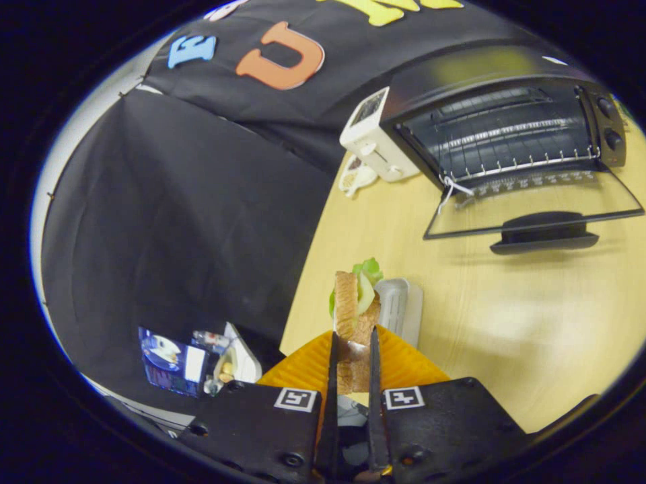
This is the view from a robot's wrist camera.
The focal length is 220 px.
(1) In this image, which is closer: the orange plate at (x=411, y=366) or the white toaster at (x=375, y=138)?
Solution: The orange plate
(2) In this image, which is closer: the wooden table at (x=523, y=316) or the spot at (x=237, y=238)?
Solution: The wooden table at (x=523, y=316)
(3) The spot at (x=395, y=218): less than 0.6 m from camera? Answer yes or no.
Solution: Yes
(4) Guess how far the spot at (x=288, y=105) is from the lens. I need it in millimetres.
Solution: 643 mm
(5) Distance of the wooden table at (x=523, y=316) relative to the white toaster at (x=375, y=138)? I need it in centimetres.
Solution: 37.5 cm
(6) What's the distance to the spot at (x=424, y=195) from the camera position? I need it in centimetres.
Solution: 37.4 cm
